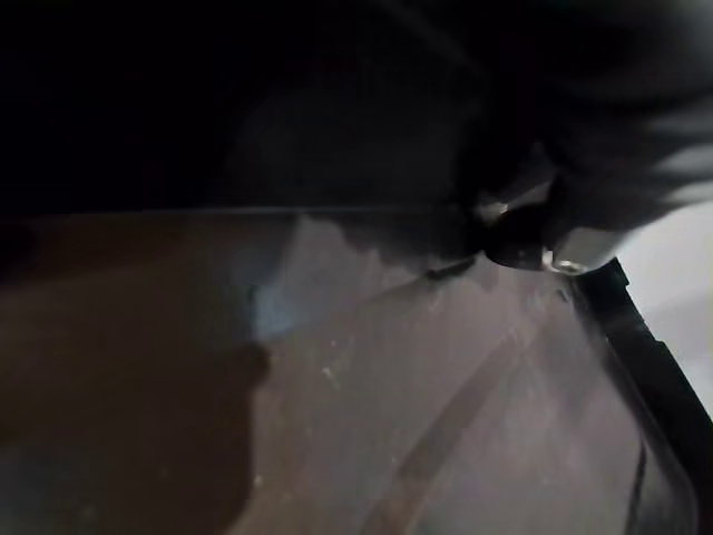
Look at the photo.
Please estimate how far the point at 381,291 lies from the point at 492,461. Report lengths in meters. A rough figure will do. Just the number.
0.05

Please estimate how far the point at 555,456 lies from the point at 337,233. Report lengths in meters. A rough figure will do. Just the number.
0.09

Please estimate how far the point at 564,398 lies from the point at 232,147. Report lengths in meters. A rough figure will do. Just the number.
0.12

What's the distance from my viewpoint to the point at 564,398 in meters? A rough figure will do. Just the number.
0.11

I need to know which of the point at 555,456 and the point at 337,233 is farther from the camera.
point at 555,456

what is distance of the point at 381,291 to the camera
Report lengths in meters. A rough figure will do. Just the number.
0.07

